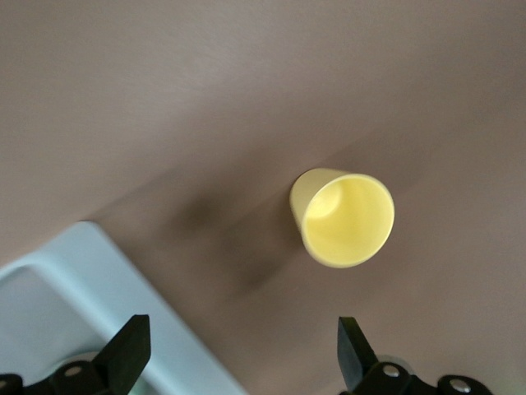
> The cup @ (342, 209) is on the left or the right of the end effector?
right
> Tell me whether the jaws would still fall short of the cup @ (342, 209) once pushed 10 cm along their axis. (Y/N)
Y
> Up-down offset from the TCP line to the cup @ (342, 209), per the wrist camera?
up by 3.8 cm
